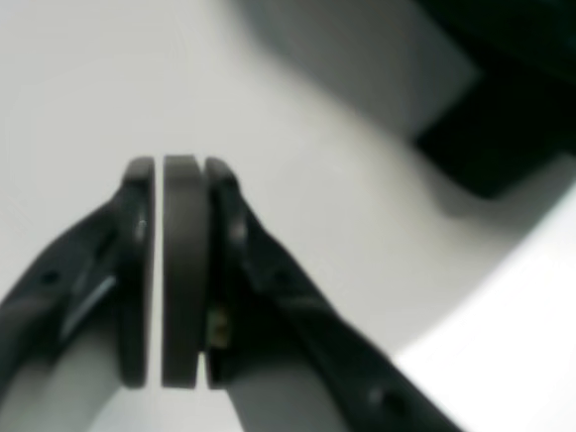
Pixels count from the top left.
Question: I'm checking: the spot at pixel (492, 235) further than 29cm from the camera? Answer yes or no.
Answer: No

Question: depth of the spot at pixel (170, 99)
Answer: 16.3cm

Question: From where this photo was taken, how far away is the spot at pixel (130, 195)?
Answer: 9.7cm

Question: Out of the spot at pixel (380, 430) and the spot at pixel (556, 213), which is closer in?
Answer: The spot at pixel (380, 430)

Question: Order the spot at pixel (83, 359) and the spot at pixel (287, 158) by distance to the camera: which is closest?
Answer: The spot at pixel (83, 359)

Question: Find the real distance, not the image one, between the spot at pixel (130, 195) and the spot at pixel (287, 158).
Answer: 7.7cm

